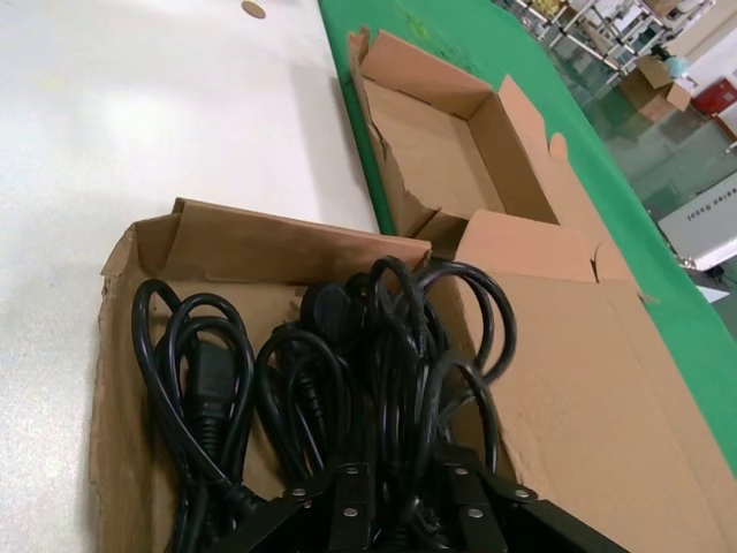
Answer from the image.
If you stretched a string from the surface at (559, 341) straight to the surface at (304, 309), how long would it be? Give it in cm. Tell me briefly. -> That's roughly 20.4 cm.
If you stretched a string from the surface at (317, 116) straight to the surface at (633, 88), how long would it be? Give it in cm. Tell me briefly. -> That's roughly 545.7 cm.
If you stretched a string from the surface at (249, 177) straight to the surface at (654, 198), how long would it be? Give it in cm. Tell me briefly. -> That's roughly 384.6 cm.
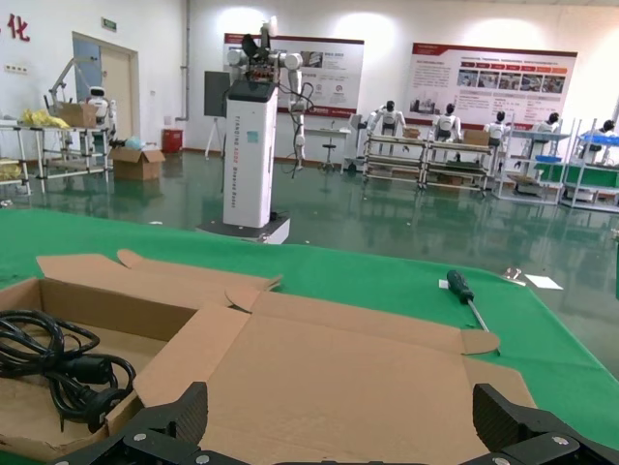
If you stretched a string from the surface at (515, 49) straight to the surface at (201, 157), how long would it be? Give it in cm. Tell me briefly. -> That's roughly 567.0 cm.
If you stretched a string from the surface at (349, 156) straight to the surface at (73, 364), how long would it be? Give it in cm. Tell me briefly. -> That's roughly 661.9 cm.
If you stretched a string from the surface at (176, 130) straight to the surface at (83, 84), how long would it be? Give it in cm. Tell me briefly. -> That's roughly 177.2 cm.
